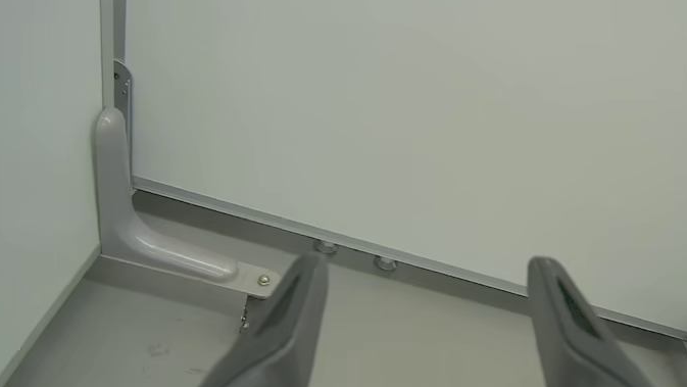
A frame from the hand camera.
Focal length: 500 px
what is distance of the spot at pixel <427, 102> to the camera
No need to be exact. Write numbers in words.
Sixty centimetres
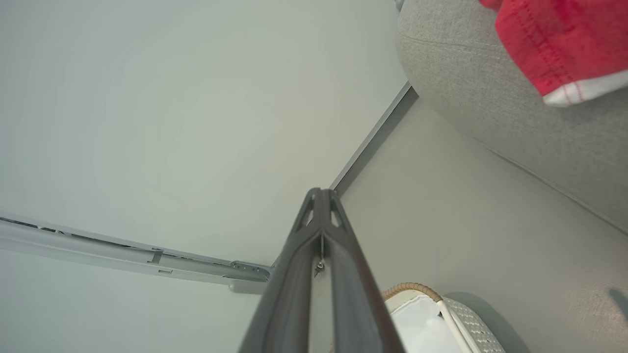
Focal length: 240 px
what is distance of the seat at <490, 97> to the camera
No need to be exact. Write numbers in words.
Twenty-one centimetres
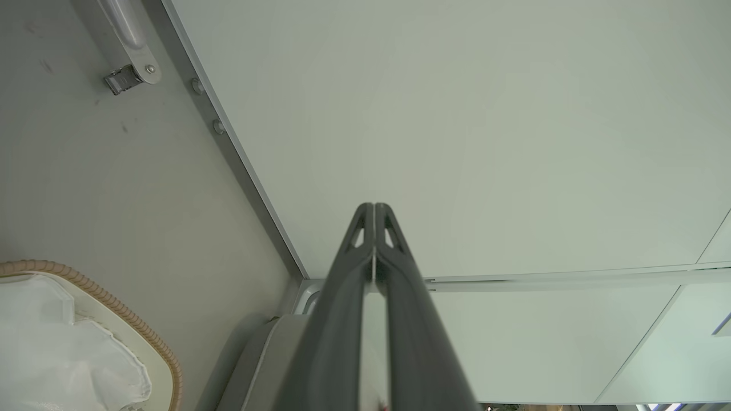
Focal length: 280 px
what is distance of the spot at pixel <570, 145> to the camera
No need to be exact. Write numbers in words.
Fifty-three centimetres
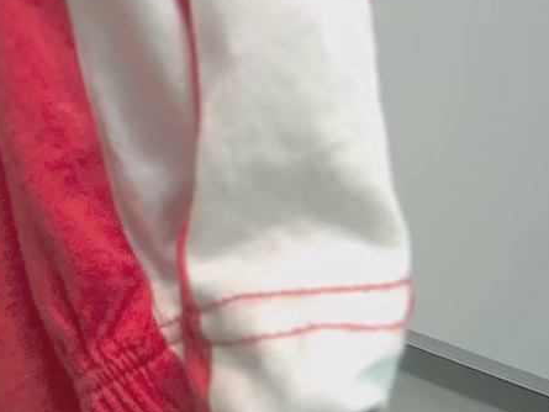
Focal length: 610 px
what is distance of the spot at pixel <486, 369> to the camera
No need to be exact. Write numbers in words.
Seventy-two centimetres
